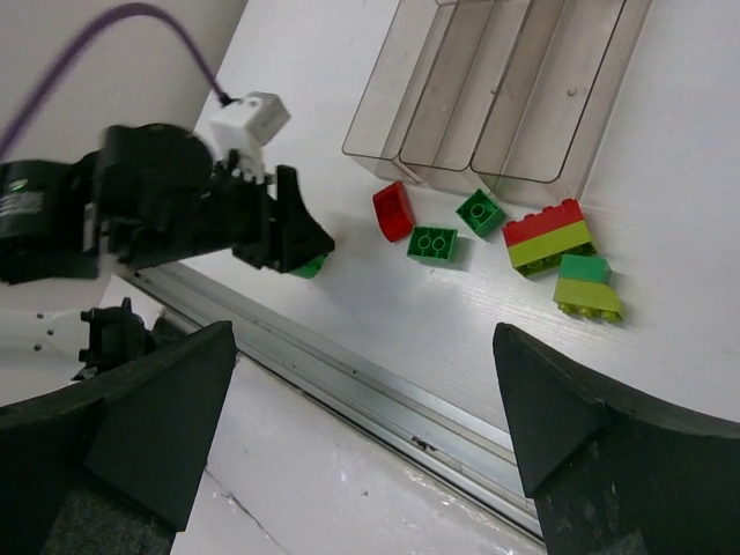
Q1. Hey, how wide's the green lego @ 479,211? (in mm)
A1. 37

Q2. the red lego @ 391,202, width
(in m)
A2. 0.036

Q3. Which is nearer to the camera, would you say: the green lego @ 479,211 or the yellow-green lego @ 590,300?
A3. yellow-green lego

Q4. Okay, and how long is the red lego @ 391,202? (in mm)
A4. 55

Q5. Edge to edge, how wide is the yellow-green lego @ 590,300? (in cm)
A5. 2.5

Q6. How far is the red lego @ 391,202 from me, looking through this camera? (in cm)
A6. 47.4

